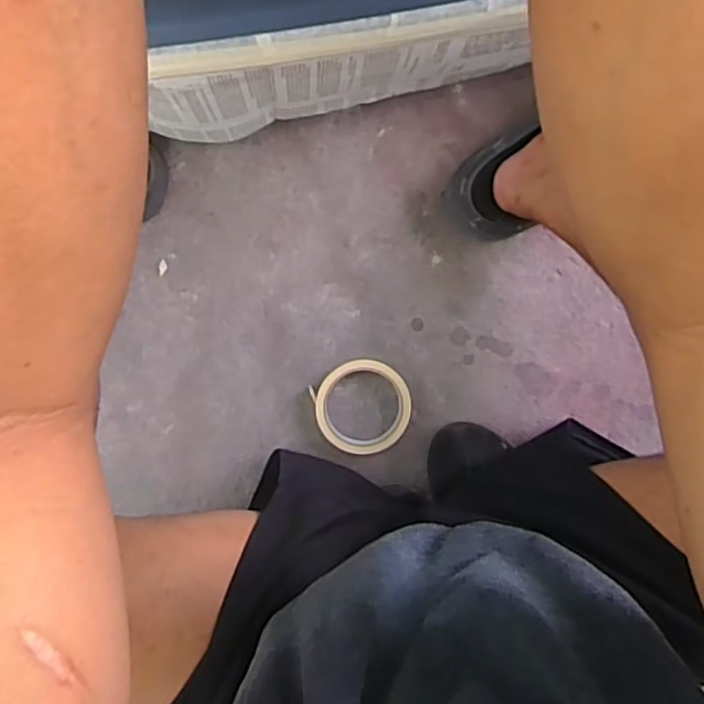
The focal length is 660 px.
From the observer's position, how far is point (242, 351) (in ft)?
2.260

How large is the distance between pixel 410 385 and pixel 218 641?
31.8cm

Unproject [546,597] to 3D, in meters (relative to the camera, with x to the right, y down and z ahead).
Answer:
(0.107, 0.136, 0.364)

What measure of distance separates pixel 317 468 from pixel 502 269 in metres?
0.284

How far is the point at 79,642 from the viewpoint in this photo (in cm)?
20.5

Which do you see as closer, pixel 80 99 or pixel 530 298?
pixel 80 99

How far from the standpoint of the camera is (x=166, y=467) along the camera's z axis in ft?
2.280

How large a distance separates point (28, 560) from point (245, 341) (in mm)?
492

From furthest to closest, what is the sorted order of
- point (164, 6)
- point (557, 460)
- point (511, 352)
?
point (511, 352)
point (557, 460)
point (164, 6)

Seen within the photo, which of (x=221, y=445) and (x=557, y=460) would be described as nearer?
(x=557, y=460)

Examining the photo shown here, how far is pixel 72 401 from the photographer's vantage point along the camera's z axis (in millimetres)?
235

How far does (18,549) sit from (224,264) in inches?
20.02

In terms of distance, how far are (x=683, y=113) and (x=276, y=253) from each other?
53.1 cm

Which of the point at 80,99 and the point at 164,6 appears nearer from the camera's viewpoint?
the point at 80,99

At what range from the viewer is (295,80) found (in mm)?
533

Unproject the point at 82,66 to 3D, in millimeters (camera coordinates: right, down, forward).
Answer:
(-67, -71, 163)

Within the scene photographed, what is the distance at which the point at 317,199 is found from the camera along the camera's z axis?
68.5 cm

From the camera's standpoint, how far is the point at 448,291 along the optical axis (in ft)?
2.272

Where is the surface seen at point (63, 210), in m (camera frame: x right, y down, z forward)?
(-0.080, -0.039, 0.182)

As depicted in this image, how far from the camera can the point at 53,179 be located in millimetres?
174

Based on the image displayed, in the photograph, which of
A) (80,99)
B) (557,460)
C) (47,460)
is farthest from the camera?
(557,460)

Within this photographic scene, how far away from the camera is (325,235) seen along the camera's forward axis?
27.02 inches
